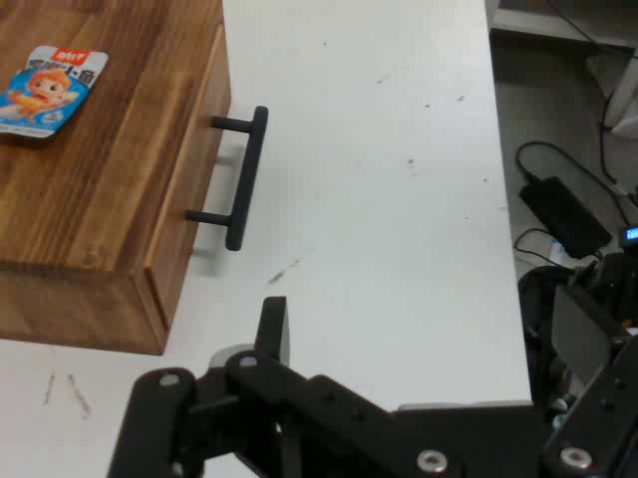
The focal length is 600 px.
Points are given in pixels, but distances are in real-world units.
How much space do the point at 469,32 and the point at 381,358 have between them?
52.1 cm

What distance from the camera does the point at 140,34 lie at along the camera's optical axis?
579 millimetres

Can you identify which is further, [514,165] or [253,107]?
[514,165]

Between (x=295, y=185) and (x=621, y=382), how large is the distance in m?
0.546

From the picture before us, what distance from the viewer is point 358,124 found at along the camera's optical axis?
0.713 meters

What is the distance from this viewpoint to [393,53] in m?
0.800

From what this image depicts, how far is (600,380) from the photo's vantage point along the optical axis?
0.118 m

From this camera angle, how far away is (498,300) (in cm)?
58.1

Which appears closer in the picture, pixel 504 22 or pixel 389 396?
pixel 389 396

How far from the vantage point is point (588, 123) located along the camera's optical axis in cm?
198.0

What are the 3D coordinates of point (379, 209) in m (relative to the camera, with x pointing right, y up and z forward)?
(0.063, 0.030, 0.638)

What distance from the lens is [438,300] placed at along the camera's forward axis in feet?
1.888

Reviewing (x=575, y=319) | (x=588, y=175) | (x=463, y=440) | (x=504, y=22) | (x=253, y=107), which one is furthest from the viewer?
(x=504, y=22)

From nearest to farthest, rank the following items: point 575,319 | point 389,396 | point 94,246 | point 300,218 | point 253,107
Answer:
point 575,319 < point 94,246 < point 389,396 < point 300,218 < point 253,107

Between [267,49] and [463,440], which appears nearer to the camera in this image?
[463,440]

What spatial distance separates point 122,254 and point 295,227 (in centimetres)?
21.6

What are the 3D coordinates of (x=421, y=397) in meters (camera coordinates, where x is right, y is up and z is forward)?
(0.086, -0.136, 0.516)

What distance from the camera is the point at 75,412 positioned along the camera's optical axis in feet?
1.598

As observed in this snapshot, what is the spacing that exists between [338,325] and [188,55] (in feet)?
0.944

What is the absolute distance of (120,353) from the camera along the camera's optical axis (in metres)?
0.520

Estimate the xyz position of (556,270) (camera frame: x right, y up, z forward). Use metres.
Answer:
(0.406, -0.055, 1.042)

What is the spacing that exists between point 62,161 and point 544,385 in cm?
74.8

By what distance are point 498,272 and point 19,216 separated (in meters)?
0.430
